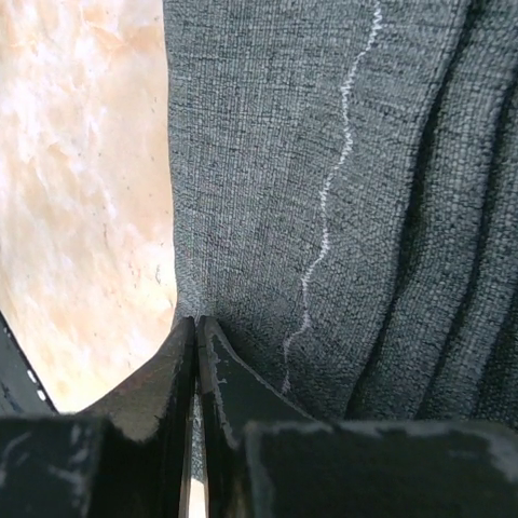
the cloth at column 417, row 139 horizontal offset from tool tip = 4.1 cm to the right
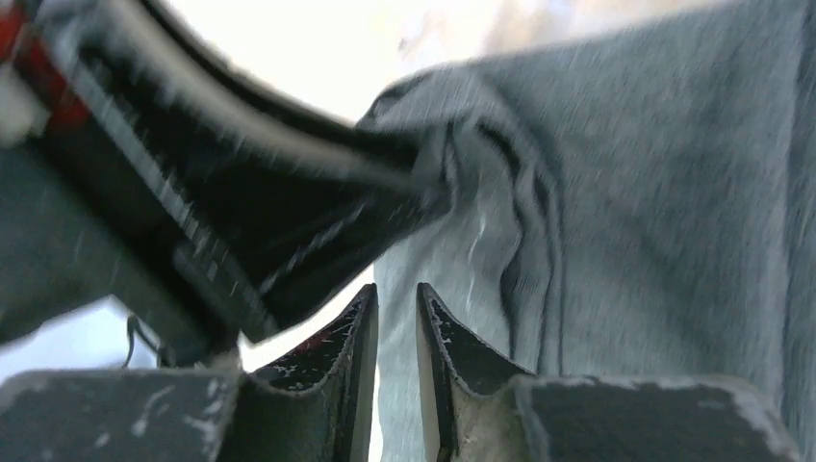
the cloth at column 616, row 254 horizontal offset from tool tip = 7.0 cm to the right
